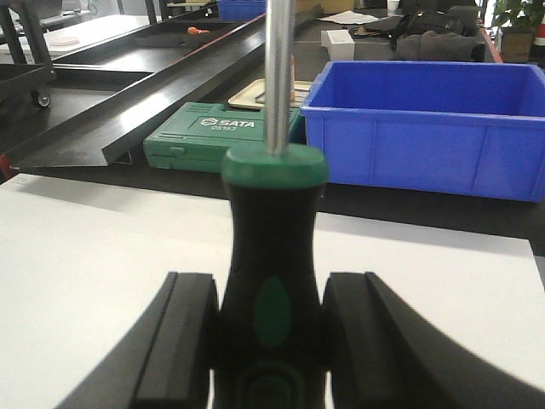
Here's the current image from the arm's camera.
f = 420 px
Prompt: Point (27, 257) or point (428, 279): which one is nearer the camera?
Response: point (428, 279)

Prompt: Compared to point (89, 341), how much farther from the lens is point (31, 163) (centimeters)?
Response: around 39.7 cm

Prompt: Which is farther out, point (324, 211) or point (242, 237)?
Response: point (324, 211)

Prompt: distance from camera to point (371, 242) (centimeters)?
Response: around 79.2 cm

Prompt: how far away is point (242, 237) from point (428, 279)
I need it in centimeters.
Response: around 67.6 cm

